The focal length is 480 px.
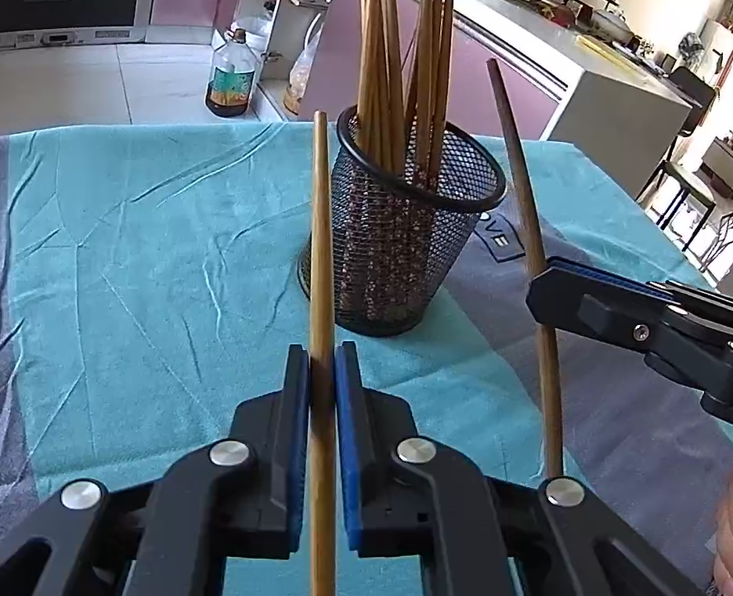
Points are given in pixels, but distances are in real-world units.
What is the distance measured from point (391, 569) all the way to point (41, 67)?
2.20 meters

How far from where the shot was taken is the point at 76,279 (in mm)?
211

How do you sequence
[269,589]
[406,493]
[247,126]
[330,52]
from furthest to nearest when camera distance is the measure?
[330,52]
[247,126]
[269,589]
[406,493]

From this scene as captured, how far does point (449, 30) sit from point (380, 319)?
0.16m

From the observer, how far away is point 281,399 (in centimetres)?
9.8

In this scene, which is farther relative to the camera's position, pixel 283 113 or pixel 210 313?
pixel 283 113

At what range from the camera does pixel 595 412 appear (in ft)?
0.90

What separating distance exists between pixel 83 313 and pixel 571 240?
1.239ft

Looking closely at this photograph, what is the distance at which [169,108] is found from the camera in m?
1.60

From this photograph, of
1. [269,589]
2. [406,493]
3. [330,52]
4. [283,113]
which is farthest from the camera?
[283,113]

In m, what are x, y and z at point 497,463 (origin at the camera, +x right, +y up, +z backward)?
(0.067, -0.085, -0.229)

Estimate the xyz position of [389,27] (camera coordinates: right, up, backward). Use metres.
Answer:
(0.015, 0.137, -0.219)

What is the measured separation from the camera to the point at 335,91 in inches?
50.15

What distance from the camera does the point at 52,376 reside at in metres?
0.18

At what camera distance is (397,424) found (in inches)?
3.78

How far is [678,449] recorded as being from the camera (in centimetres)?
27.3

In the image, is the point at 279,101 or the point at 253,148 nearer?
the point at 253,148

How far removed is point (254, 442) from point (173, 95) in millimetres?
1926

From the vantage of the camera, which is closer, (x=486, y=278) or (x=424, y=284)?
(x=424, y=284)

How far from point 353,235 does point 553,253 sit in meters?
0.22

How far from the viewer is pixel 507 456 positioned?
0.23 m

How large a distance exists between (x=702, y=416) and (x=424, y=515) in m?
0.35

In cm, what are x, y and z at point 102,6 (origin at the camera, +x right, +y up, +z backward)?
(-118.8, 130.7, -165.7)
